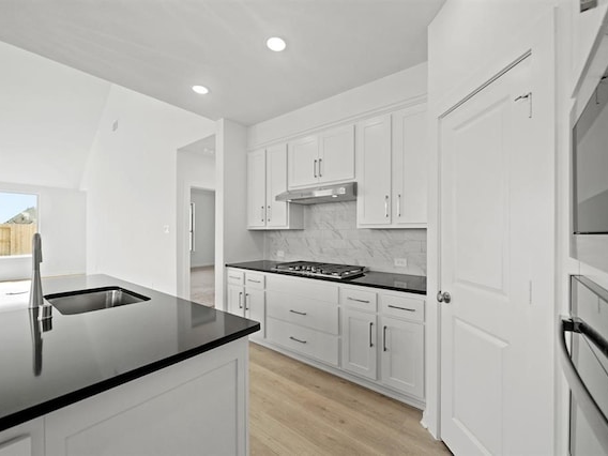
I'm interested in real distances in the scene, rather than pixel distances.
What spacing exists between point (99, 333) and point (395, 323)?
1.86 m

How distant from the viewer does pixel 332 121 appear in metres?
3.07

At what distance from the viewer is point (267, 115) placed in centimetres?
360

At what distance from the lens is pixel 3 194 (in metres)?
7.65

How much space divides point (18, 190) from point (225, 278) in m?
7.68

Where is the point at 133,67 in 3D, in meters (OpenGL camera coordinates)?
(-1.47, 1.38, -2.61)

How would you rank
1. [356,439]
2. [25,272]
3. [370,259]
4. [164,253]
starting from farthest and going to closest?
[25,272] → [164,253] → [370,259] → [356,439]

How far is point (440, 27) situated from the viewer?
5.99 feet

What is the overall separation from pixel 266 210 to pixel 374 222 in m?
1.51

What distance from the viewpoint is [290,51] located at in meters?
2.36

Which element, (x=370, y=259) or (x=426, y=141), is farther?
(x=370, y=259)

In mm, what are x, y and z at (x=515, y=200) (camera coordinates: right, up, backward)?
(902, 116, -1222)

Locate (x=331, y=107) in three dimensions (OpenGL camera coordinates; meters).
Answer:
(0.30, 1.27, -3.10)

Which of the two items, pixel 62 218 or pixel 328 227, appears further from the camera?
pixel 62 218

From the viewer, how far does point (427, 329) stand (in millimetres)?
1888

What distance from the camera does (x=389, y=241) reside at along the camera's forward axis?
9.62 feet

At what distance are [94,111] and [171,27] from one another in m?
6.54

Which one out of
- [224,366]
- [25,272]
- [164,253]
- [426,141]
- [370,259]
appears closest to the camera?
[224,366]

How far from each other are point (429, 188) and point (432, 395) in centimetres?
130

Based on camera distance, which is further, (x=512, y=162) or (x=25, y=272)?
(x=25, y=272)

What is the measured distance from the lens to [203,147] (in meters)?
4.72

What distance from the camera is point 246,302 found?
11.3 ft

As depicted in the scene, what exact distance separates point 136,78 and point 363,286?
2.78m
